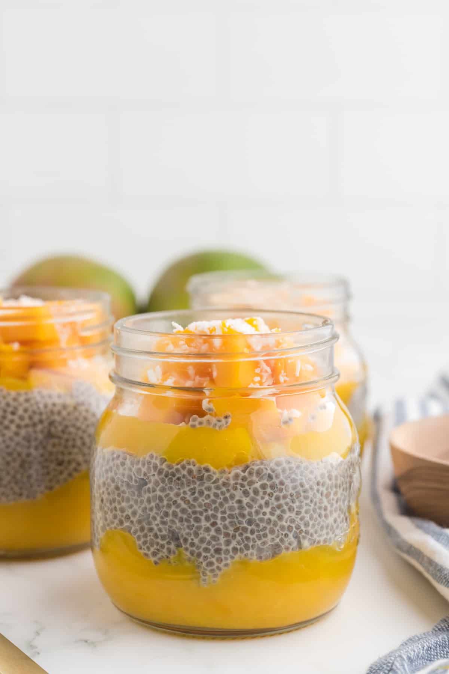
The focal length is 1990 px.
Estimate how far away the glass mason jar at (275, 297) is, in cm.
96.0
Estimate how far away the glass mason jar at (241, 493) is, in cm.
80.8
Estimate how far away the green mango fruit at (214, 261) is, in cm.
111.3
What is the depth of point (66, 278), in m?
1.100
